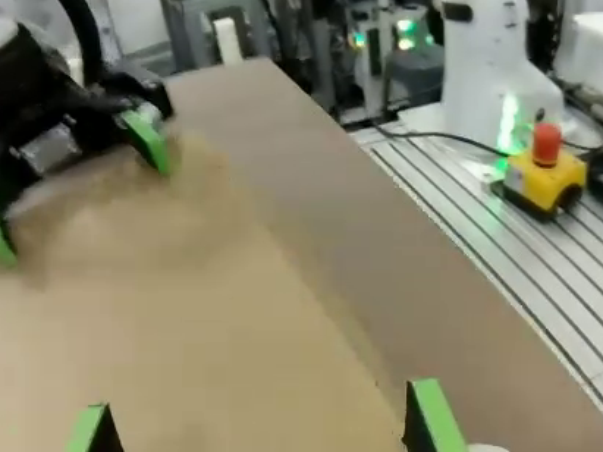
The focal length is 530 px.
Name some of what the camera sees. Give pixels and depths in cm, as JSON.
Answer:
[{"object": "yellow emergency-stop box", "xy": [546, 175], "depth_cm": 58.1}]

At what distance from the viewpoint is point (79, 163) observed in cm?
31.5

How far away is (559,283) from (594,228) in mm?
118

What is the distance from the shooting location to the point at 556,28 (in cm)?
236.9

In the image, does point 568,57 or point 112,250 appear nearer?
point 112,250

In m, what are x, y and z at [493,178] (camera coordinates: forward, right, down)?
(0.664, 0.251, -0.064)

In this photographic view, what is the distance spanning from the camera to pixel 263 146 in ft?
1.747

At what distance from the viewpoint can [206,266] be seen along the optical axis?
0.750 feet

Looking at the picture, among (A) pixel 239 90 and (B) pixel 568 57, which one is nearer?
(A) pixel 239 90

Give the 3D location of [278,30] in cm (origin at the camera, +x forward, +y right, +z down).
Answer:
(224.4, -9.2, -86.5)

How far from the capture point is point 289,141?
533mm

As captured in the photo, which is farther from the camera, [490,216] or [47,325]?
[490,216]

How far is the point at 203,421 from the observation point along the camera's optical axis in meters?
0.169

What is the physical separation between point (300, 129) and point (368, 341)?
0.989ft

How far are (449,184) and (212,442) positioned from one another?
1.881 feet

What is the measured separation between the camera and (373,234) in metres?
0.397

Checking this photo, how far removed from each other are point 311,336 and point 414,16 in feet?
8.309

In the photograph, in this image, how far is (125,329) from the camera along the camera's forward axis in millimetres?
207
